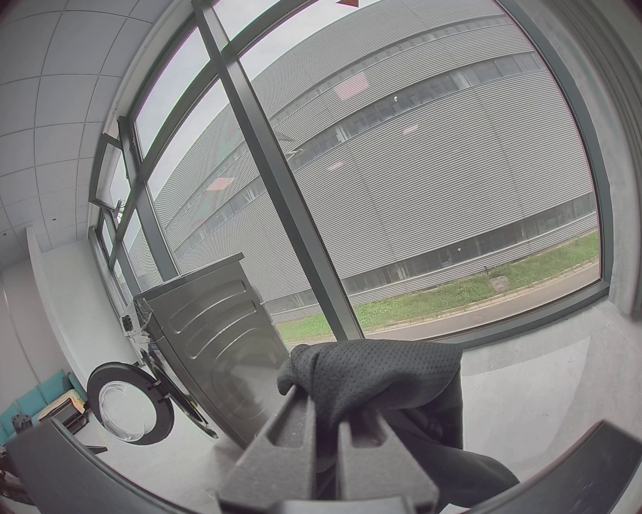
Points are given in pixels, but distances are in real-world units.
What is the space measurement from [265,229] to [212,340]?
2.309 ft

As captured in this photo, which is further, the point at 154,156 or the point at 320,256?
the point at 154,156

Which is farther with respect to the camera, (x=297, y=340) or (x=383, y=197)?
(x=297, y=340)

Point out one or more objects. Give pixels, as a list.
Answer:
- cloth [383, 378]

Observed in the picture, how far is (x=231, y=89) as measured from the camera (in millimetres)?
788

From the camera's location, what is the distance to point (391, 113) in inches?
28.41

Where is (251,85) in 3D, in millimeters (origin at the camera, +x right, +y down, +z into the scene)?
(-389, -974, 895)

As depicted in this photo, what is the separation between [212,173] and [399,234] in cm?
117.8

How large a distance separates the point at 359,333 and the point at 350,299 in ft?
0.66

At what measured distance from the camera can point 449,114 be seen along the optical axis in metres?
0.64

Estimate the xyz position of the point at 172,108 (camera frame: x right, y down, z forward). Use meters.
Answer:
(-1.155, -1.173, 1.128)

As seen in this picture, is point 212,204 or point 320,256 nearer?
point 320,256

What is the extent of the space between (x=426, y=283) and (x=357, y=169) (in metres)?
0.61

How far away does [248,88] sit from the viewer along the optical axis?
86.7 cm

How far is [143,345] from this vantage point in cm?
46.6

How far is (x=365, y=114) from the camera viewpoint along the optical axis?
760 mm

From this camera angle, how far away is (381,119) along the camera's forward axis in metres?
0.74

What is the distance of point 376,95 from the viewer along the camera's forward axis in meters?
0.71
